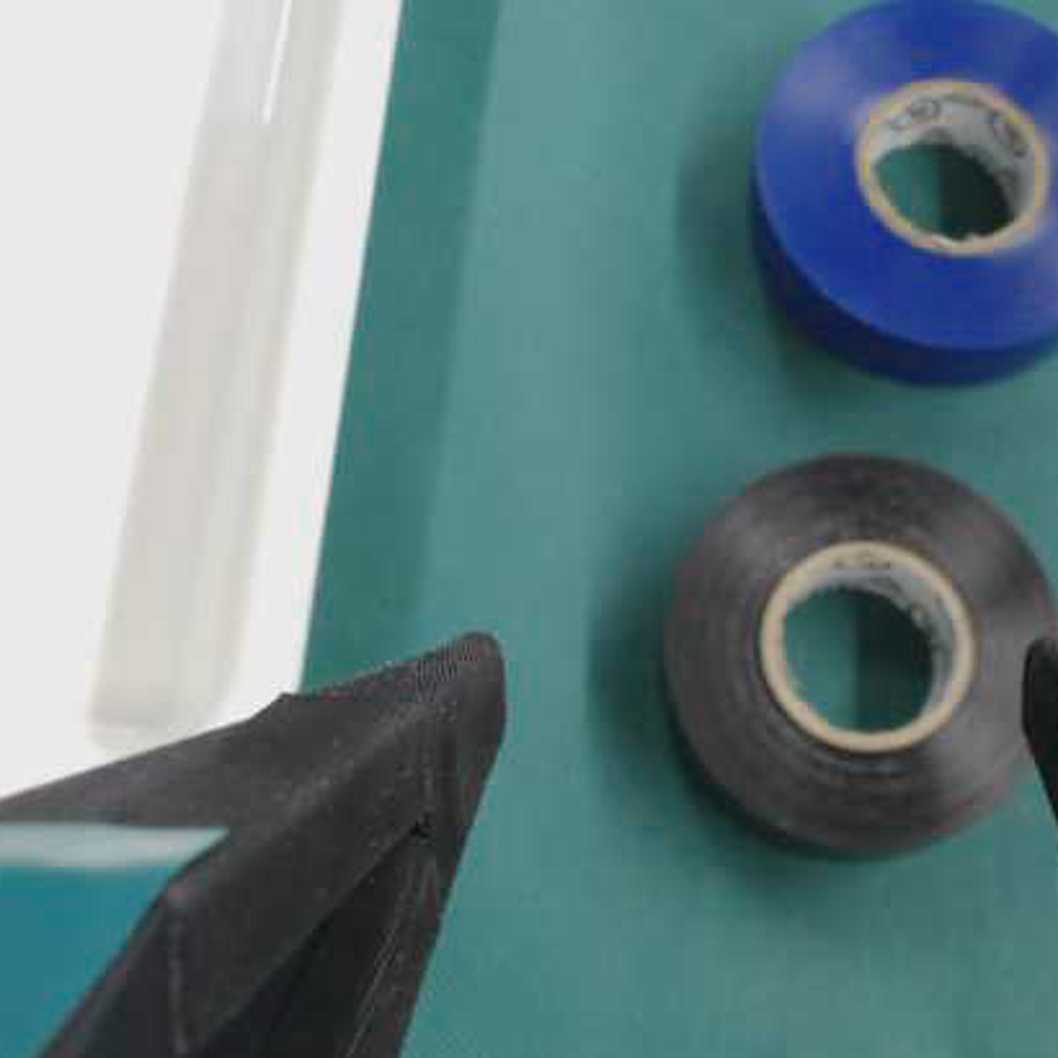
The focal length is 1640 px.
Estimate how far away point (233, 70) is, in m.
0.317
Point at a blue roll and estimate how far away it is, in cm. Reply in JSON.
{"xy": [909, 303], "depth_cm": 30.4}
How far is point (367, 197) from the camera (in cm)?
27.0
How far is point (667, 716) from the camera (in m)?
0.294
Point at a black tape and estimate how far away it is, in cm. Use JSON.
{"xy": [816, 793], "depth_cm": 27.5}
